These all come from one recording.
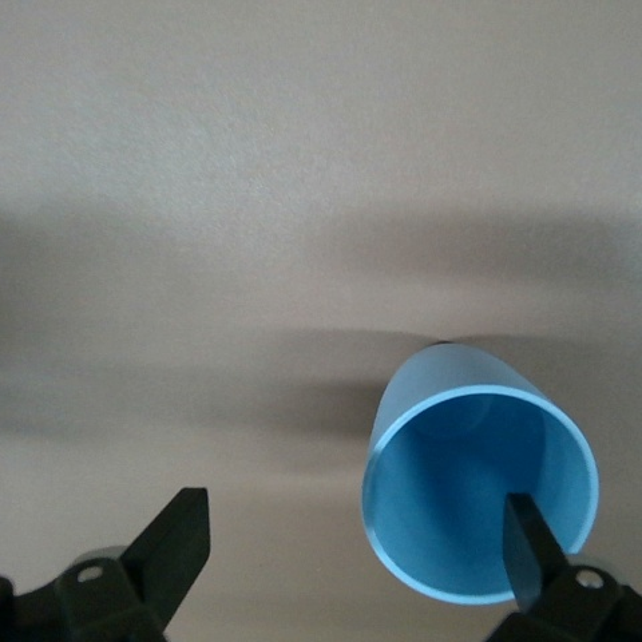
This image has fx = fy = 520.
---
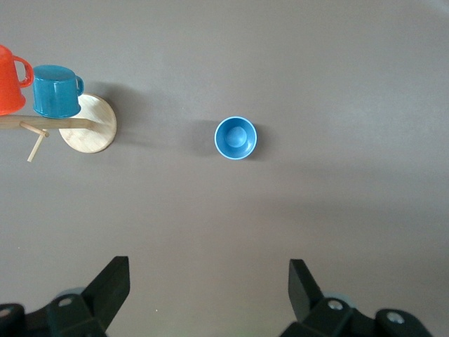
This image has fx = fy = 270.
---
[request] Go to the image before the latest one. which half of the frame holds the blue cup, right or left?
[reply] right
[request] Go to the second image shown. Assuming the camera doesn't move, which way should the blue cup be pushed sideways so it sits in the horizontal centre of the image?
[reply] right
